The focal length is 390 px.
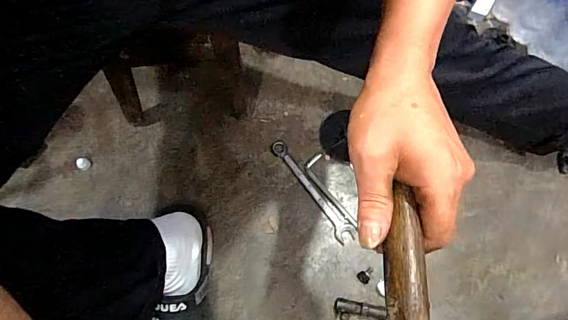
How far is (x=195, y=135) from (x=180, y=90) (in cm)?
9.3

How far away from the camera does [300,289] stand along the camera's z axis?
62.3cm

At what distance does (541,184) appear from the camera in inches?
28.58

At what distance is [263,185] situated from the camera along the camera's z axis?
0.685m

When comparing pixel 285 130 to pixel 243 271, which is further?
pixel 285 130

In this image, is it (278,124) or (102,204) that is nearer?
(102,204)

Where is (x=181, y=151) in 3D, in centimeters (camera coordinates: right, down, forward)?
(-18.3, -1.5, 69.4)

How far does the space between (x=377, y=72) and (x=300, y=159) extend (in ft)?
1.443

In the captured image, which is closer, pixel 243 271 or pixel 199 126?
pixel 243 271

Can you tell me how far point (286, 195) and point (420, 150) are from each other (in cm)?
44.8

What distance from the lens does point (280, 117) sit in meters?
0.734

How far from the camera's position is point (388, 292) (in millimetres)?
243

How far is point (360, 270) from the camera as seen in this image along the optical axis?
63.3cm

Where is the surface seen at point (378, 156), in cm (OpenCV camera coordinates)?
(6.0, -0.3, 24.7)

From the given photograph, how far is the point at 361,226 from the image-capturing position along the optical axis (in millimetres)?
259

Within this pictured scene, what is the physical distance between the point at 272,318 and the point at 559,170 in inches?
22.90

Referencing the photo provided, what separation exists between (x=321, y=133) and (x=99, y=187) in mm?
399

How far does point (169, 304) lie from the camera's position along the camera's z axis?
0.506m

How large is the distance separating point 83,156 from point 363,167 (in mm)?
589

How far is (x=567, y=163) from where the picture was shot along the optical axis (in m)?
0.714

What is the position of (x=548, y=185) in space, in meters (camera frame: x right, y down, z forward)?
(0.489, 0.046, 0.722)
